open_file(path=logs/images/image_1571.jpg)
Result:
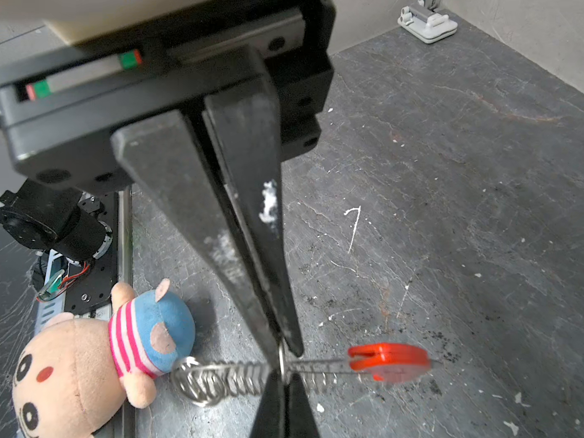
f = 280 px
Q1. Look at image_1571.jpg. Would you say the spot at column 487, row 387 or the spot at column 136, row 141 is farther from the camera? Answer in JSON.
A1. {"value": "spot at column 487, row 387"}

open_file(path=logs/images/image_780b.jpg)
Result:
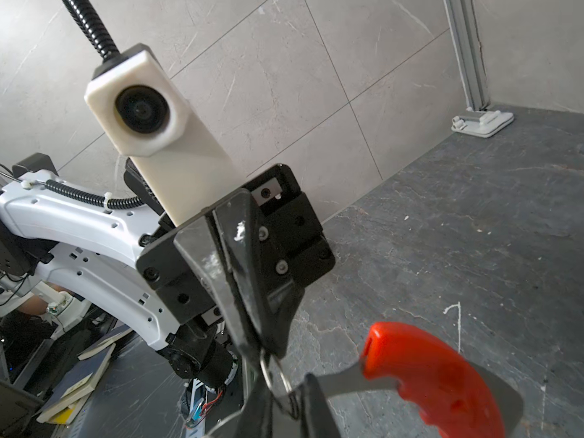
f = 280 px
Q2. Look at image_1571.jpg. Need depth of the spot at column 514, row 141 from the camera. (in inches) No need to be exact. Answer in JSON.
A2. {"value_in": 16}

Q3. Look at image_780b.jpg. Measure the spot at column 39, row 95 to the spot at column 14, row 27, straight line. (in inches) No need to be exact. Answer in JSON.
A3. {"value_in": 4}

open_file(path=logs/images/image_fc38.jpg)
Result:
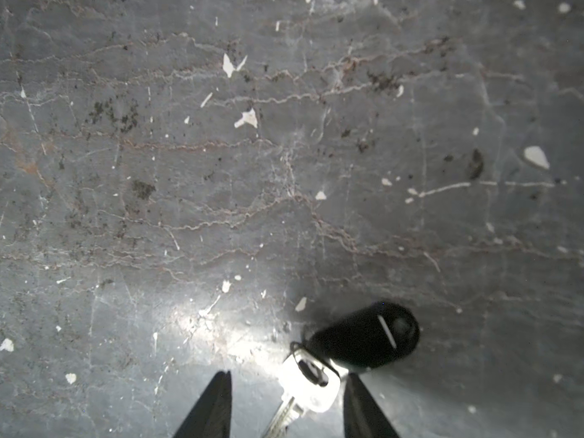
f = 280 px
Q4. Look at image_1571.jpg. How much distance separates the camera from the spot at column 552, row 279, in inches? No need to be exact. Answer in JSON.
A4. {"value_in": 12}

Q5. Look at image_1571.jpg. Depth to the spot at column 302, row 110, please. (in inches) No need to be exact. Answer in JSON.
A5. {"value_in": 5}

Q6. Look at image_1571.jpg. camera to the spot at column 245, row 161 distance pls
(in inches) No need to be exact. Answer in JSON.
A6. {"value_in": 3}

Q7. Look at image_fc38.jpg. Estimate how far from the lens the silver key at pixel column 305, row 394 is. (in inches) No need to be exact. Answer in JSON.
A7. {"value_in": 5}

